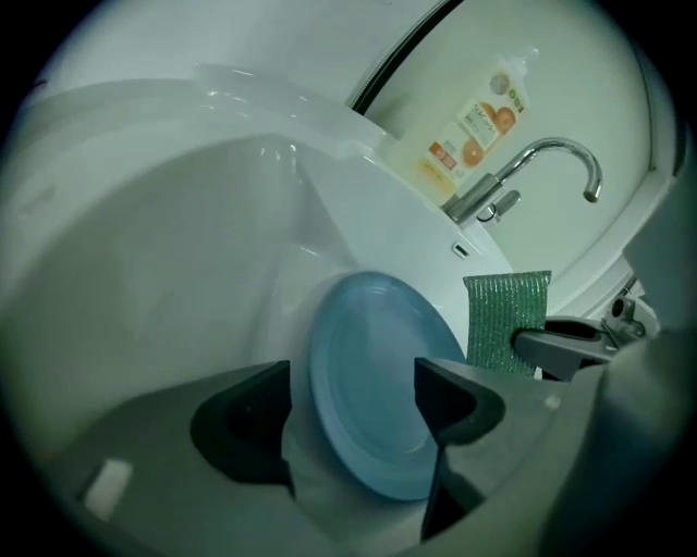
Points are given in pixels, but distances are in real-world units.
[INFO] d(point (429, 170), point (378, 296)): 6.7 in
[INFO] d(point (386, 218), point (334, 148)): 3.9 in
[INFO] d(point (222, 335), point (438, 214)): 10.8 in
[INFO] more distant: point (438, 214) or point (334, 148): point (438, 214)
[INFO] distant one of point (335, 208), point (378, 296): point (378, 296)
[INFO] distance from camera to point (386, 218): 7.5 in
